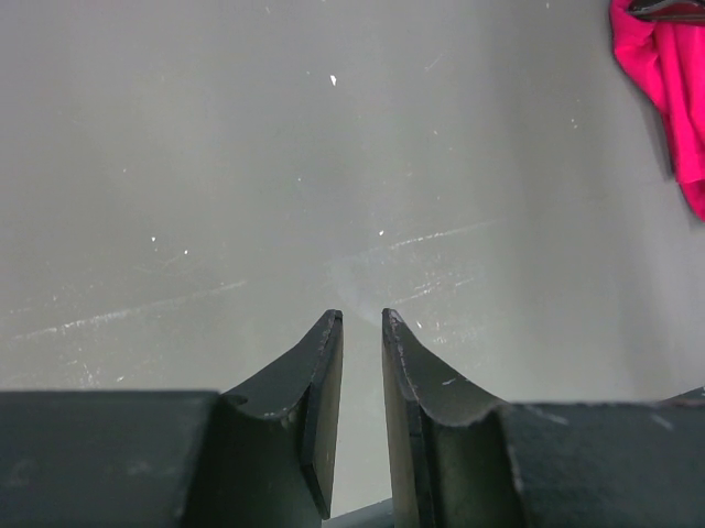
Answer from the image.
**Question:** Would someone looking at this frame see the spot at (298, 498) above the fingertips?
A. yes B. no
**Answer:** B. no

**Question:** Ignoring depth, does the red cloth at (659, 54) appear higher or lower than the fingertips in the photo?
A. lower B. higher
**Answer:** B. higher

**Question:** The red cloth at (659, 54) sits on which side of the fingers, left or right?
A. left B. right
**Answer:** B. right

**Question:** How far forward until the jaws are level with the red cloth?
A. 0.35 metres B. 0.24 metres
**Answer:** B. 0.24 metres

